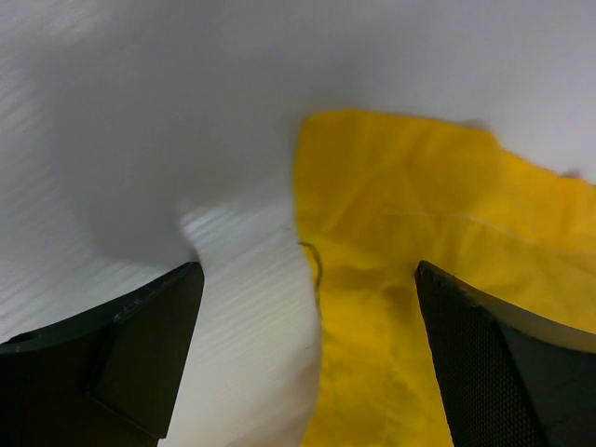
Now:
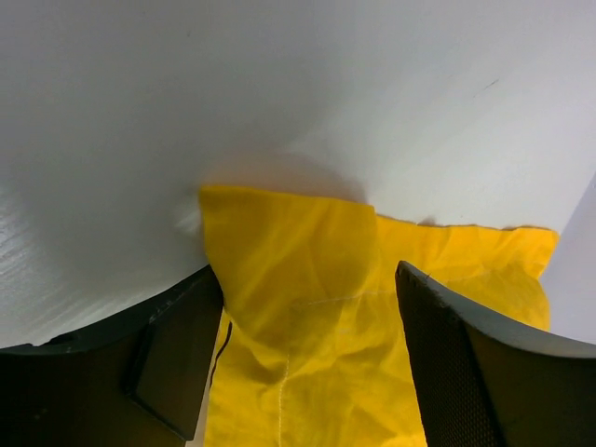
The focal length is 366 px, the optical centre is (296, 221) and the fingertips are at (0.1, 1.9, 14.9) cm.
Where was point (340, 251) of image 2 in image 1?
[448, 178]
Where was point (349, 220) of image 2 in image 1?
[458, 145]
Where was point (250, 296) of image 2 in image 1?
[343, 213]
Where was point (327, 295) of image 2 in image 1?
[433, 219]
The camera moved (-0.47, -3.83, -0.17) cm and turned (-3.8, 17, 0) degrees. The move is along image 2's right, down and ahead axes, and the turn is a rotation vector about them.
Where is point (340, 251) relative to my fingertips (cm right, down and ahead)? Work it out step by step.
Same point in image 1: (448, 178)
Lens distortion: small
With the camera's turn undone = (448, 178) rotated by (3.8, -17, 0) degrees = (332, 157)
Disparity in y = 157 - 251 = -94 px
Pixels from centre = 157 - 221 = -64 px
Depth = (focal length × move down - pixels from centre × move ahead) / disparity = (366 × (-3.83) - (-64) × (-0.17)) / (-94) = (-1401.78 - 10.88) / (-94) = -1412.66 / (-94) = 15.0 cm
Right of the camera = (x - centre x) × depth / focal length = (340 - 296) × 15.0 / 366 = 1.8 cm
Down from the camera = (y - centre y) × depth / focal length = (251 - 221) × 15.0 / 366 = 1.2 cm
From the fingertips = (right, down, depth) - fingertips = (1.8, 1.2, 15.0) - (0.1, 1.9, 14.9) = (1.7, -0.7, 0.1) cm
Between the fingers? maybe
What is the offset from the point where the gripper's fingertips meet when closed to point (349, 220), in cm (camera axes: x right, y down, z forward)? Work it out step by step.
Same point in image 1: (458, 145)
Lens distortion: small
With the camera's turn undone = (458, 145) rotated by (3.8, -17, 0) degrees = (342, 126)
Disparity in y = 126 - 220 = -94 px
Pixels from centre = 126 - 221 = -95 px
Depth = (focal length × move down - pixels from centre × move ahead) / disparity = (366 × (-3.83) - (-95) × (-0.17)) / (-94) = (-1401.78 - 16.15) / (-94) = -1417.93 / (-94) = 15.1 cm
Right of the camera = (x - centre x) × depth / focal length = (349 - 296) × 15.1 / 366 = 2.2 cm
Down from the camera = (y - centre y) × depth / focal length = (220 - 221) × 15.1 / 366 = 0.0 cm
From the fingertips = (right, down, depth) - fingertips = (2.2, 0.0, 15.1) - (0.1, 1.9, 14.9) = (2.1, -1.9, 0.2) cm
Between the fingers? no
